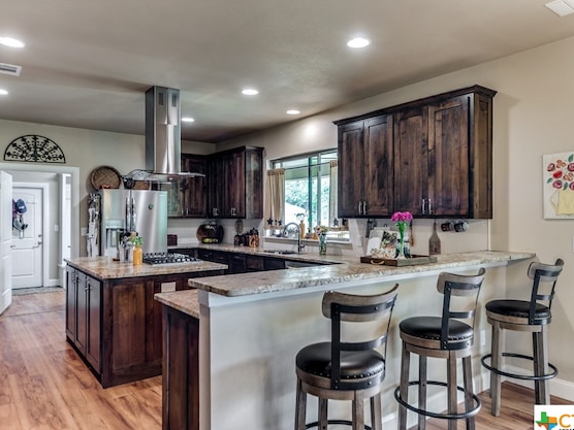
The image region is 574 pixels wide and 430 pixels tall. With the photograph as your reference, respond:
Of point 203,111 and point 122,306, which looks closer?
point 122,306

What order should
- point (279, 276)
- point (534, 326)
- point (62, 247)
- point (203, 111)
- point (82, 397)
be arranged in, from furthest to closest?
point (62, 247) > point (203, 111) > point (82, 397) > point (534, 326) > point (279, 276)

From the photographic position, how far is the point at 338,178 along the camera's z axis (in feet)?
15.3

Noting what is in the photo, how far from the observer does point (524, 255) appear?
320 cm

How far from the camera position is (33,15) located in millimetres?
2689

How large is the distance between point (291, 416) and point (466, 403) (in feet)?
3.35

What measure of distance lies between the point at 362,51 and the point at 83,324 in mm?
3529

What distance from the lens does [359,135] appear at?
432 cm

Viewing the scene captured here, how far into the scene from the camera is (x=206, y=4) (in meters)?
2.53

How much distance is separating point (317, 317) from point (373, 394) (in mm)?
564

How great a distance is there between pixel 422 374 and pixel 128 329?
2.36m

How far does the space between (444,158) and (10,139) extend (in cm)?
566

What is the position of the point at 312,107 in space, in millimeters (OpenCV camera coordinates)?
(315, -1328, 5010)

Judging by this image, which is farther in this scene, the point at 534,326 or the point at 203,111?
the point at 203,111

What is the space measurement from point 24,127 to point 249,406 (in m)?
5.55

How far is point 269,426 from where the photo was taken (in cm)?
211

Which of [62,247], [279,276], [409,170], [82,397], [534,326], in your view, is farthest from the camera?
[62,247]

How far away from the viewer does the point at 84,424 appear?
2.77m

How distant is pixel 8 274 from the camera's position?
20.6 ft

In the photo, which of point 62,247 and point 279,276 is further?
point 62,247

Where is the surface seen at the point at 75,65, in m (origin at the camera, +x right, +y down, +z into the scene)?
(-1.84, -1.31, 3.58)

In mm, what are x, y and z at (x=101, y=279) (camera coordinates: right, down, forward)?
(-1517, 533, 3351)

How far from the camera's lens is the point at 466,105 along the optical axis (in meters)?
3.36
